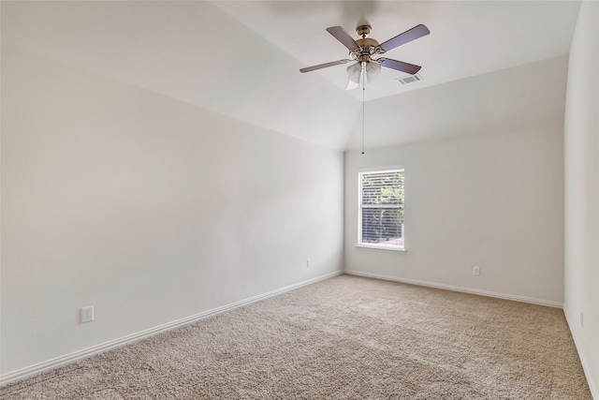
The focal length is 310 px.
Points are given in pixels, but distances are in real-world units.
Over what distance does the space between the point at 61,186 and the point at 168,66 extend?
4.51ft

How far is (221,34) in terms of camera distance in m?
2.80

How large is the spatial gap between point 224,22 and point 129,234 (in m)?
2.08

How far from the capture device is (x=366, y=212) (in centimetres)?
558

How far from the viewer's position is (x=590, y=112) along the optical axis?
2145mm

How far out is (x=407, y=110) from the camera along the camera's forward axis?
4539mm

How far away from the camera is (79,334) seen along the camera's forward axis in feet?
8.18

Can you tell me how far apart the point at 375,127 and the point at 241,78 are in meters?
2.53

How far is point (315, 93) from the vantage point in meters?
4.15

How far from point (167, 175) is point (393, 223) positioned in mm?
3688

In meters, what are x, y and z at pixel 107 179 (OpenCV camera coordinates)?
(-1.67, -0.18, 2.66)

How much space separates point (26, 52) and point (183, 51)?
1.12 meters

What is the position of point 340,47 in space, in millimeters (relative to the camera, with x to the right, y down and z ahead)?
(416, -1558, 3141)

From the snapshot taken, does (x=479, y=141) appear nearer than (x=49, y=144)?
No

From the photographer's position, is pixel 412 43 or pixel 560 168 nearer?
pixel 412 43

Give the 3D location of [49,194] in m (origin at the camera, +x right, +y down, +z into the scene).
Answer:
(-1.91, -0.04, 2.35)

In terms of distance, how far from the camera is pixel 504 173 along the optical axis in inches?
165

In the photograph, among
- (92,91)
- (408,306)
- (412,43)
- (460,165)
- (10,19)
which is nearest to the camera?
(10,19)

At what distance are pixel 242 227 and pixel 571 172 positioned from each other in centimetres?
359

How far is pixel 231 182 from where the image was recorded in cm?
374

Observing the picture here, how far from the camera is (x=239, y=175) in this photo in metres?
3.82

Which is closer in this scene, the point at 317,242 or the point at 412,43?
the point at 412,43

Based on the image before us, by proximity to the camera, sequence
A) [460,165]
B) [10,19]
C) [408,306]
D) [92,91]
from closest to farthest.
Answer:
[10,19] < [92,91] < [408,306] < [460,165]
